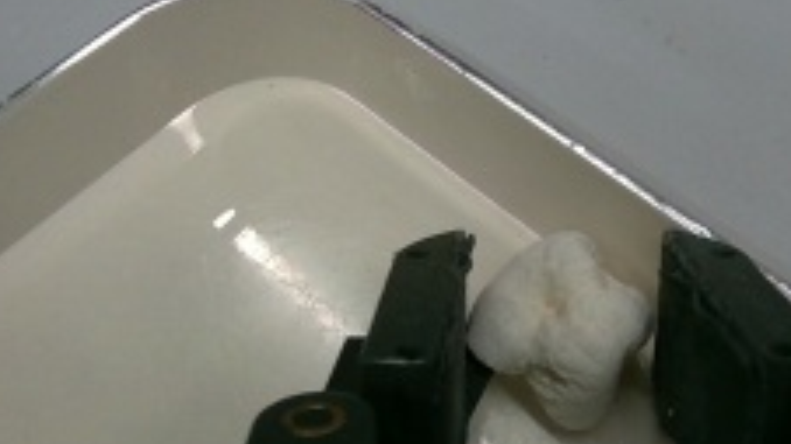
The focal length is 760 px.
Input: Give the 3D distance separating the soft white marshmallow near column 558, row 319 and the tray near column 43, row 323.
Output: 3.2 inches
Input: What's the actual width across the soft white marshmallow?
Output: 0.9 inches
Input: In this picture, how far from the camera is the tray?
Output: 4.7 inches
